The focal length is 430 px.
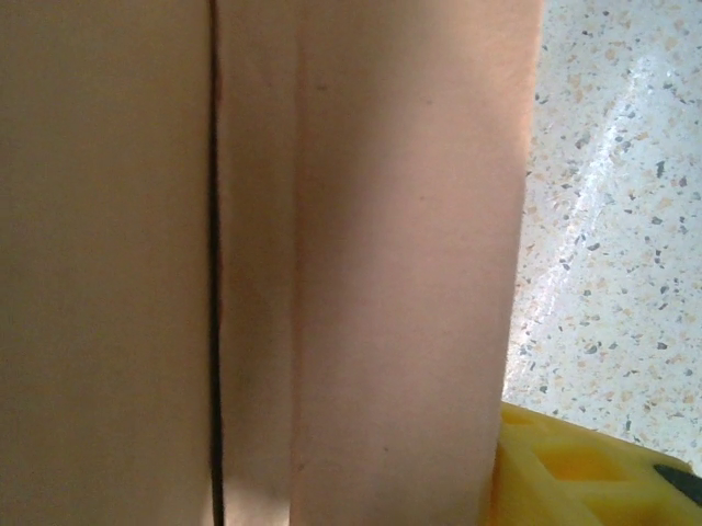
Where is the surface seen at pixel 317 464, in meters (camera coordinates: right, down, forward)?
(-0.005, 0.031, 0.065)

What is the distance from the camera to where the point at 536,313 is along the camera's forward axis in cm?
15.8

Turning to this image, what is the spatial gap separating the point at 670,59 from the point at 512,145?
0.428 ft

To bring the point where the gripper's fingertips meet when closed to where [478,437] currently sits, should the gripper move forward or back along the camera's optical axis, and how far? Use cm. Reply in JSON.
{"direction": "back", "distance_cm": 2.8}

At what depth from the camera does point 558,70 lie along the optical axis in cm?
14.4

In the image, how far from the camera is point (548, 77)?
0.145 metres

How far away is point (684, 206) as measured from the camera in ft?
0.486

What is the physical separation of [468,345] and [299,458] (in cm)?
3.1

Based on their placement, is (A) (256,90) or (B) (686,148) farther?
(B) (686,148)

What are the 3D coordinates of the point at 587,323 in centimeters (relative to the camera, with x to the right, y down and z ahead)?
(8.8, 2.3, 15.7)

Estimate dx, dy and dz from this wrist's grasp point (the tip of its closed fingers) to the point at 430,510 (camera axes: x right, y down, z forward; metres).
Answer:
(0.011, 0.005, -0.026)

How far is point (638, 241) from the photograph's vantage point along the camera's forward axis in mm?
151

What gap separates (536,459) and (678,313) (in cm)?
12.8

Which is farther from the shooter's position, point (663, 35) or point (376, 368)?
point (663, 35)

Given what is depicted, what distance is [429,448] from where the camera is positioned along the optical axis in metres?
0.065

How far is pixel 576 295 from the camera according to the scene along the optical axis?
156 mm

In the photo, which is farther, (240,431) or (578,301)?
(578,301)

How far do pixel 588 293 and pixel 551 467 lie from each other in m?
0.103

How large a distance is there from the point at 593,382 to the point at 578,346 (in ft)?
0.052

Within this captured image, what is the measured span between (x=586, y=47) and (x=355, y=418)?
0.147 meters

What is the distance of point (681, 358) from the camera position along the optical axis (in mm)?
157

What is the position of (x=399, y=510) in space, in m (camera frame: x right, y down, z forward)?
(0.008, 0.039, 0.067)

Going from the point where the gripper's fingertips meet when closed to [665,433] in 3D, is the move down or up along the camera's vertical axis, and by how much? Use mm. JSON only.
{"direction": "down", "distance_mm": 31}

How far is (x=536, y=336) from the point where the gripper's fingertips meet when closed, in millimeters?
96

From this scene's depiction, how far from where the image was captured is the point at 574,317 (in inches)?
6.19
